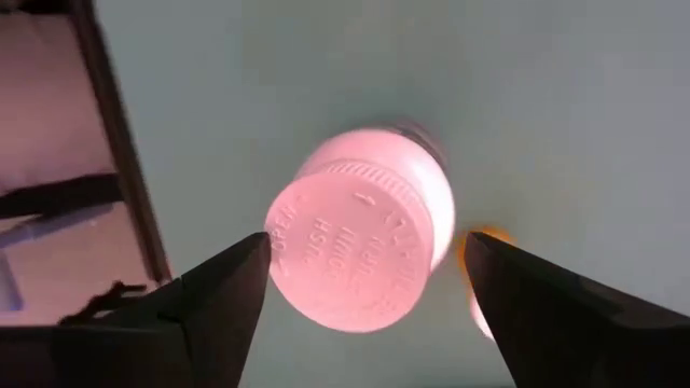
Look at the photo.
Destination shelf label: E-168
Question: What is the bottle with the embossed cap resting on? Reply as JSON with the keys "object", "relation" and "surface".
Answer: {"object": "bottle with embossed cap", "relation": "on", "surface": "plain grey-green surface"}

Question: Estimate how far the surface at (429, 63) lies from the white medicine bottle @ (361, 253) in the physical scene.
Answer: I get 14.6 cm.

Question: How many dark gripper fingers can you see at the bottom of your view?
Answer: Two fingers

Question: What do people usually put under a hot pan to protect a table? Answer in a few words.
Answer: A trivet

Question: Can you tell how much farther the camera is from the surface at (429, 63) than from the surface at (478, 294)?
Answer: By about 10.0 cm.

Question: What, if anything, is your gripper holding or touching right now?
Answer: The gripper's fingers are on either side of a white bottle with a push-and-turn cap, but it isn't clear whether they are touching it.

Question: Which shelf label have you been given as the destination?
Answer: E-168

Question: What distance separates the white medicine bottle @ (361, 253) from the camera?
Answer: About 9.8 cm from the camera.

Question: Quick one: depth of the surface at (91, 17)?
Answer: I'd estimate 21.3 cm.

